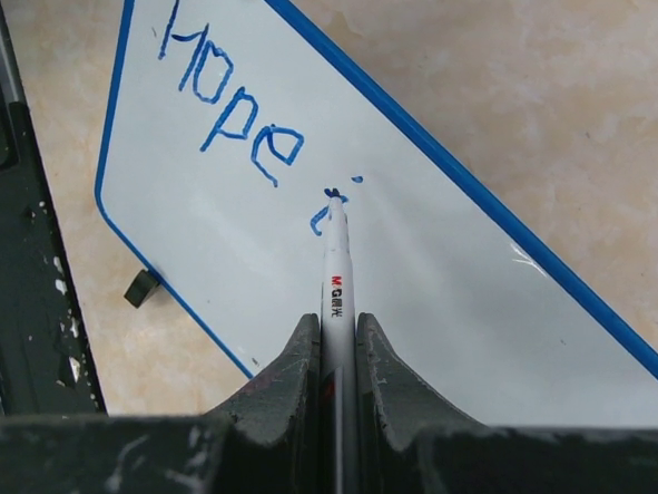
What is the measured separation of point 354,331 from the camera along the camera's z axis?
0.128 metres

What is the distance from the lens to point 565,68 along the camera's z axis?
1.173 ft

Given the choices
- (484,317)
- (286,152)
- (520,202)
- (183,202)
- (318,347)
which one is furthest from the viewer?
(520,202)

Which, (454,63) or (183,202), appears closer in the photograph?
(183,202)

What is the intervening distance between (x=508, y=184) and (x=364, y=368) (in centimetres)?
28.9

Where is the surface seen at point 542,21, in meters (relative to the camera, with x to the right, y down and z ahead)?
(0.165, -0.173, 0.363)

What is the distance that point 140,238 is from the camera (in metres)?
0.322

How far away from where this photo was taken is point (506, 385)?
0.210 metres

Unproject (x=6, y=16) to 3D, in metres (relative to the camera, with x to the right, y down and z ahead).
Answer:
(-0.252, -0.180, 0.391)

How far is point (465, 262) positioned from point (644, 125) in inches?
10.21

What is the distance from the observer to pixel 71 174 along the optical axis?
373mm

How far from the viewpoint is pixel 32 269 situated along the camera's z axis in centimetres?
36.5

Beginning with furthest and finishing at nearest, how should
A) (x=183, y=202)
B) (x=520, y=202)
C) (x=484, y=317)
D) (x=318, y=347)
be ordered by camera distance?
(x=520, y=202), (x=183, y=202), (x=484, y=317), (x=318, y=347)

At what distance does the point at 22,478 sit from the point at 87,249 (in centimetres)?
37.0

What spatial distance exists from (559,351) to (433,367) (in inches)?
2.45

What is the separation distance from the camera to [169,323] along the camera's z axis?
0.356 m

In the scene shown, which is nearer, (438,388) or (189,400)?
(438,388)

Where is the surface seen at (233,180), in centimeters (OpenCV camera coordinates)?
(-4.8, -3.4, 24.7)

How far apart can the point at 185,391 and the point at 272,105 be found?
0.751ft

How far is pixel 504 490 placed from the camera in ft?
0.099

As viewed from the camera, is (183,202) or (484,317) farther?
(183,202)

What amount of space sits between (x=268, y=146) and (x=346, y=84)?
5.4 cm

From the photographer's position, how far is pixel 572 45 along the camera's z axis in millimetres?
359
